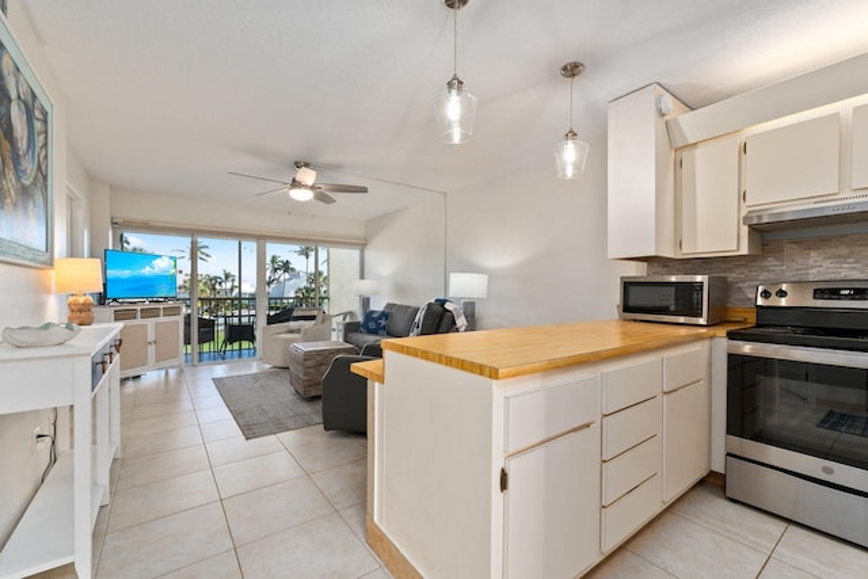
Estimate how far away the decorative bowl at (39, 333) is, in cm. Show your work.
Edge pixels: (0, 337), (79, 330)
Actual span ≈ 30.5 cm
Apparent span = √((79 − 0)² + (337 − 330)²) = 79 px
Focal length ≈ 380 px
Distance from the camera = focal length × actual span ÷ apparent span = 380 × 30.5 ÷ 79 = 146.7 cm
